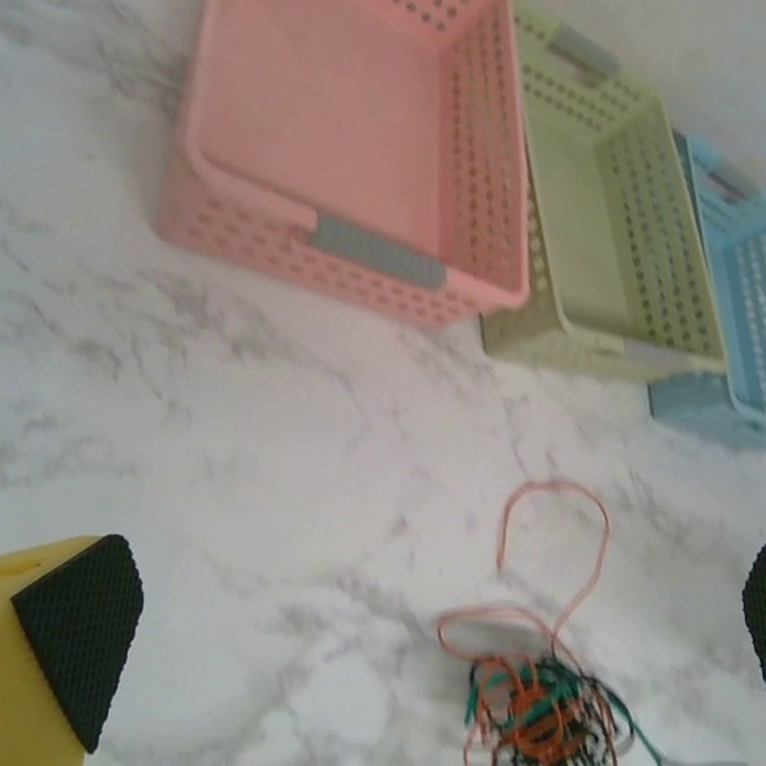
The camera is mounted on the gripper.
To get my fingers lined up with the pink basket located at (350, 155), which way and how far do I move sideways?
About 0.070 meters left, I think.
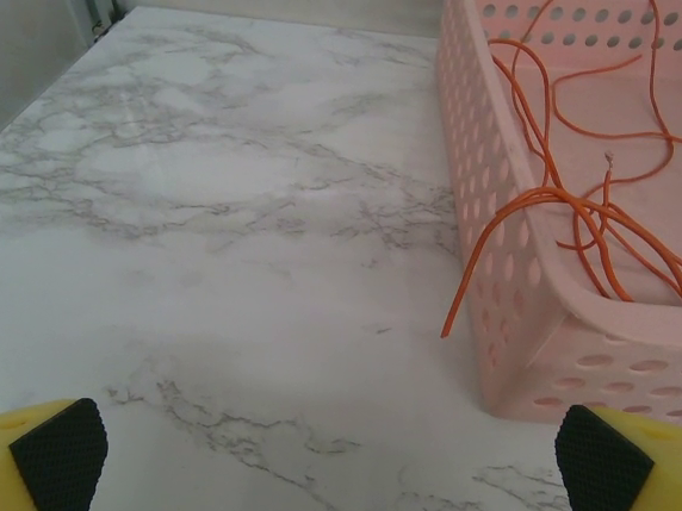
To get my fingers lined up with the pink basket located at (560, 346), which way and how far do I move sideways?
About 0.059 meters right, I think.
